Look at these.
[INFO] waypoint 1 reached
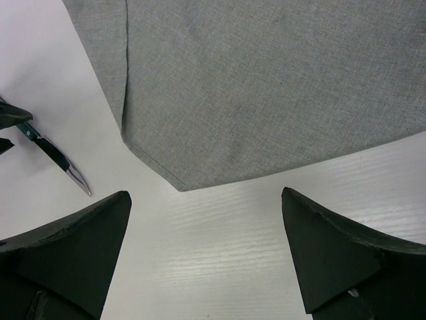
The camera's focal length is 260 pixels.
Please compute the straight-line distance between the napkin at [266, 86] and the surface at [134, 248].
23.4 cm

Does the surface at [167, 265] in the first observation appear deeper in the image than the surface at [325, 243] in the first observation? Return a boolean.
true

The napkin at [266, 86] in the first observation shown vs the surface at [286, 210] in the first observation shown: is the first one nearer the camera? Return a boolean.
false

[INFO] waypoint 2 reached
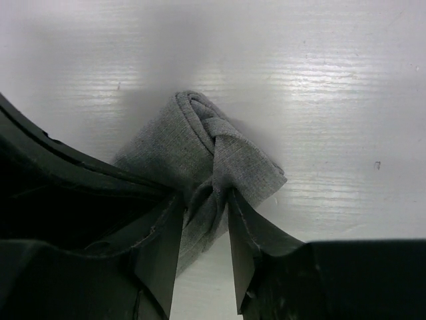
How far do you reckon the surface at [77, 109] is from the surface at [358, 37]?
17.6 cm

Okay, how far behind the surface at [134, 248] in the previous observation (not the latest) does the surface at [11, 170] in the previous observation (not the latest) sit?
7.1 cm

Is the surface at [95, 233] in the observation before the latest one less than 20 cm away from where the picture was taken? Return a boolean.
true

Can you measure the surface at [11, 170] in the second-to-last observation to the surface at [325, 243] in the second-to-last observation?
44.6 cm

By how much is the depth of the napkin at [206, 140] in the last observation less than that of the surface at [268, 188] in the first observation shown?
11.8 cm

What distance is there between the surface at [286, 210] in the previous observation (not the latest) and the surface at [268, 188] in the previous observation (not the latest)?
11.9 cm

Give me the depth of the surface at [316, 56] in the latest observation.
14.5 cm

